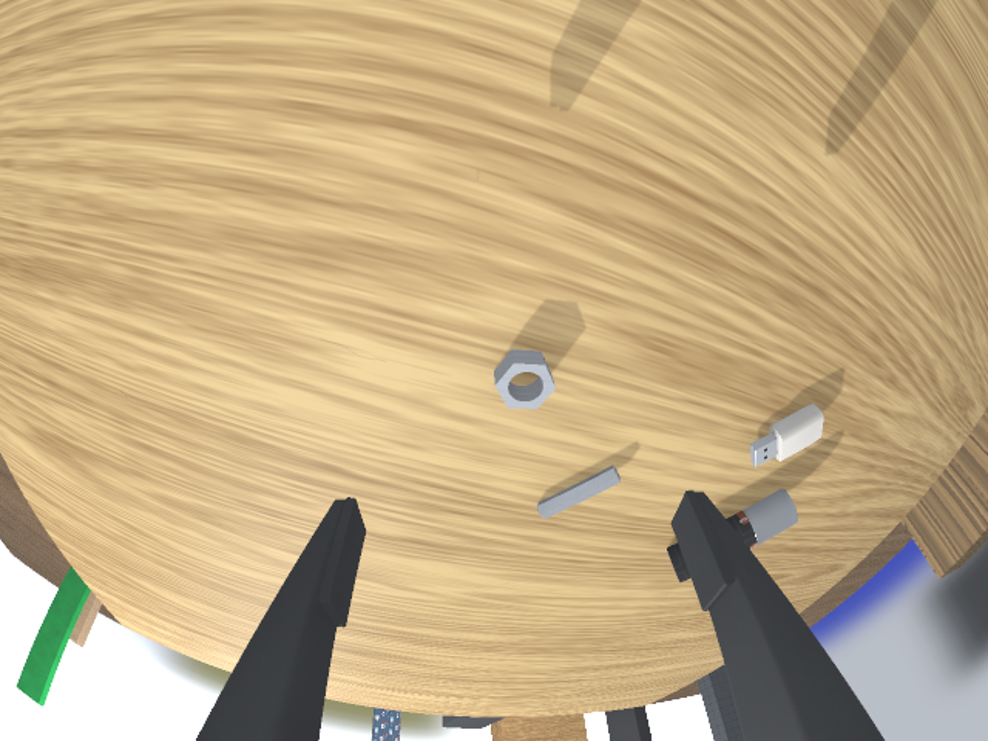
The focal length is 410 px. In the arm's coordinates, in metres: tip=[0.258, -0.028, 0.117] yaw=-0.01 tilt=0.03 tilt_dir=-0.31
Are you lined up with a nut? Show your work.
Nut: pixel (530, 391)
Going straight down, the gripper lands at: (509, 399)
Offset right in the picture ~ 0.006 m
Offset up in the picture ~ 0.006 m
Picture right, in the arm's axes = (cos(yaw), sin(yaw)) = (cos(-0.01), sin(-0.01)) = (1.000, -0.010)
Picture up, in the arm's axes = (-sin(yaw), cos(yaw)) = (0.010, 1.000)
Move = offset right * picture right + offset up * picture up = 0.006 * (1.000, -0.010) + 0.006 * (0.010, 1.000) = (0.006, 0.006) m
Goal = tip + move = (0.258, -0.028) + (0.006, 0.006) = (0.264, -0.022) m
Distance to move = sqrt(0.006**2 + 0.006**2) = 0.008 m
Lined up (within 0.02 m)? 0.008 < 0.02, so yes
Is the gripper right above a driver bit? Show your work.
Driver bit: pixel (579, 493)
Going straight down, the gripper lands at: (509, 399)
Offset right in the picture ~ 0.029 m
Offset up in the picture ~ -0.042 m
Picture right, in the arm's axes = (cos(yaw), sin(yaw)) = (cos(-0.01), sin(-0.01)) = (1.000, -0.010)
Picture up, in the arm's axes = (-sin(yaw), cos(yaw)) = (0.010, 1.000)
Move = offset right * picture right + offset up * picture up = 0.029 * (1.000, -0.010) + (-0.042) * (0.010, 1.000) = (0.029, -0.042) m
Goal = tip + move = (0.258, -0.028) + (0.029, -0.042) = (0.287, -0.070) m
Distance to move = sqrt(0.029**2 + (-0.042)**2) = 0.051 m
Lined up (within 0.02 m)? 0.051 >= 0.02, so no
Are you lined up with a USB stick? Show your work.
USB stick: pixel (789, 436)
Going straight down, the gripper lands at: (509, 399)
Offset right in the picture ~ 0.119 m
Offset up in the picture ~ -0.017 m
Picture right, in the arm's axes = (cos(yaw), sin(yaw)) = (cos(-0.01), sin(-0.01)) = (1.000, -0.010)
Picture up, in the arm's axes = (-sin(yaw), cos(yaw)) = (0.010, 1.000)
Move = offset right * picture right + offset up * picture up = 0.119 * (1.000, -0.010) + (-0.017) * (0.010, 1.000) = (0.119, -0.018) m
Goal = tip + move = (0.258, -0.028) + (0.119, -0.018) = (0.377, -0.046) m
Distance to move = sqrt(0.119**2 + (-0.018)**2) = 0.120 m
Lined up (within 0.02 m)? 0.120 >= 0.02, so no
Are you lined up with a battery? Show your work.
Battery: pixel (751, 525)
Going straight down, the gripper lands at: (509, 399)
Offset right in the picture ~ 0.123 m
Offset up in the picture ~ -0.072 m
Picture right, in the arm's axes = (cos(yaw), sin(yaw)) = (cos(-0.01), sin(-0.01)) = (1.000, -0.010)
Picture up, in the arm's axes = (-sin(yaw), cos(yaw)) = (0.010, 1.000)
Move = offset right * picture right + offset up * picture up = 0.123 * (1.000, -0.010) + (-0.072) * (0.010, 1.000) = (0.122, -0.073) m
Goal = tip + move = (0.258, -0.028) + (0.122, -0.073) = (0.380, -0.101) m
Distance to move = sqrt(0.122**2 + (-0.073)**2) = 0.142 m
Lined up (within 0.02 m)? 0.142 >= 0.02, so no
